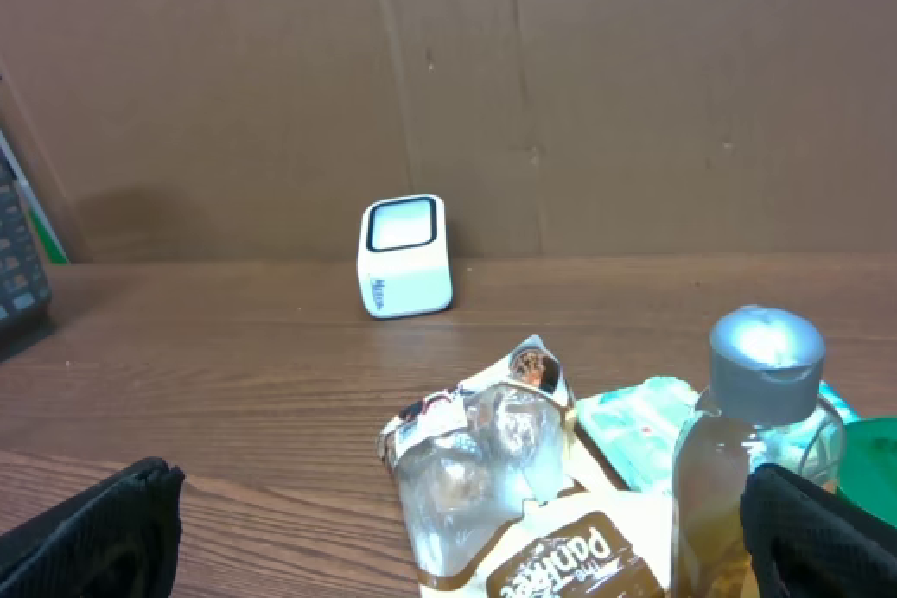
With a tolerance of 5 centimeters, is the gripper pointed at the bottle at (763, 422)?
no
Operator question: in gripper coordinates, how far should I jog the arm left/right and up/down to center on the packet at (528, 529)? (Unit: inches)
1.0 inches to the right and 5.8 inches down
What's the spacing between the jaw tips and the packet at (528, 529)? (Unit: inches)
7.7 inches
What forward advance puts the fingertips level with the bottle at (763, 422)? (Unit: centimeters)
6.6 centimeters
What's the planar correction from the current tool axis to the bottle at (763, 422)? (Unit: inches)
3.4 inches to the right and 1.5 inches down
